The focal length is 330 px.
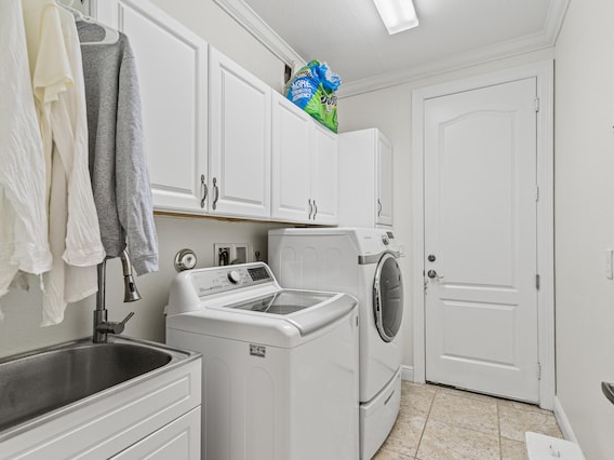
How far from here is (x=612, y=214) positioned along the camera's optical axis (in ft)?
3.89

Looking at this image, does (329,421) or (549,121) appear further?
(549,121)

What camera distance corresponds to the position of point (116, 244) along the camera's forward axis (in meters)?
1.02

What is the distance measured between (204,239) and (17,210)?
3.50 feet

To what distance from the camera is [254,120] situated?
1.72m

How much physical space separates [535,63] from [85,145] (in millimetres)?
2848

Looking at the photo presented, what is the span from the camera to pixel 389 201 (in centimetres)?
279

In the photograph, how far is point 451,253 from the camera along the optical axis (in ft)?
8.48

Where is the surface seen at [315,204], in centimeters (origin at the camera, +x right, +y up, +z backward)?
(6, 18, -227)

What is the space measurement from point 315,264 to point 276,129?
2.69ft

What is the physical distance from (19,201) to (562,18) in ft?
9.35

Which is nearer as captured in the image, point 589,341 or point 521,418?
point 589,341

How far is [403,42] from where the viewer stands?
238 cm

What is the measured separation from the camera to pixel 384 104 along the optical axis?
115 inches

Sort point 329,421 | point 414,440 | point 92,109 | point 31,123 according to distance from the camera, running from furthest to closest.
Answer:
point 414,440
point 329,421
point 92,109
point 31,123

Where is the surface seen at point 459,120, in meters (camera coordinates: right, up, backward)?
(1.24, 0.89, -2.58)

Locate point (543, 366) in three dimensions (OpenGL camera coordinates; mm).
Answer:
(1689, -977, -2244)

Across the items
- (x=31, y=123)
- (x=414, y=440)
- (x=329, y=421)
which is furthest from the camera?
(x=414, y=440)

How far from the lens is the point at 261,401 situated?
4.01 ft

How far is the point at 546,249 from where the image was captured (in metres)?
2.24

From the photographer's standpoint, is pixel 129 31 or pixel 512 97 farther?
pixel 512 97

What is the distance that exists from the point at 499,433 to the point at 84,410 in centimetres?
226

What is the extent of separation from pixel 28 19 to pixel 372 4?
5.86 feet
